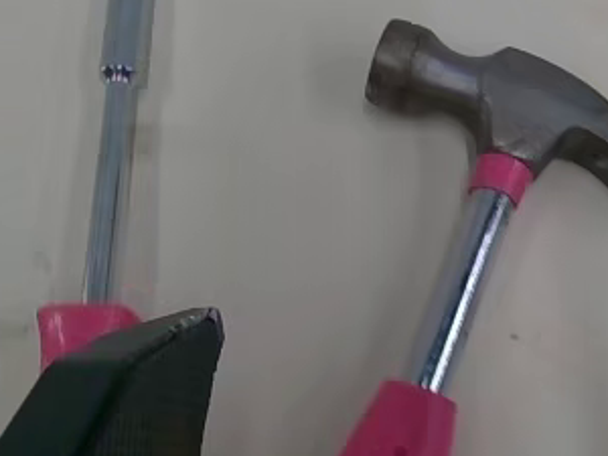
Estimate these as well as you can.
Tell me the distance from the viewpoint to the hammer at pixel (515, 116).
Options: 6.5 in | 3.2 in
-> 6.5 in
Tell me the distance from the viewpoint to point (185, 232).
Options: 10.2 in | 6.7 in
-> 6.7 in
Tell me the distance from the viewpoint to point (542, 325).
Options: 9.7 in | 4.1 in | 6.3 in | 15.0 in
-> 6.3 in
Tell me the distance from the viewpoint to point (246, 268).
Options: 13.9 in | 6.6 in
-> 6.6 in
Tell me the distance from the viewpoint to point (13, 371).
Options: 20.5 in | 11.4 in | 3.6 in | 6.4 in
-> 6.4 in
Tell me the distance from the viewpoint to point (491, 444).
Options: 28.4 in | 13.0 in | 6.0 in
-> 6.0 in
